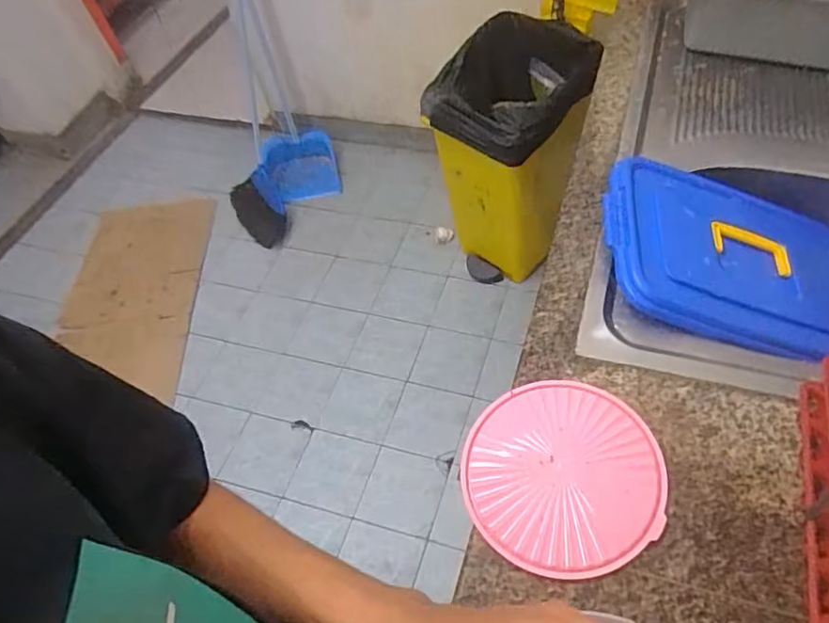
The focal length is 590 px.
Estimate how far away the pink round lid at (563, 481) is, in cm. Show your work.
Endpoints: (459, 477), (668, 477)
Real size: about 22.3 cm
Size in pixels = 668 - 459 = 209 px
Depth = focal length * real size / size in pixels = 590 * 22.3 / 209 = 63.0 cm
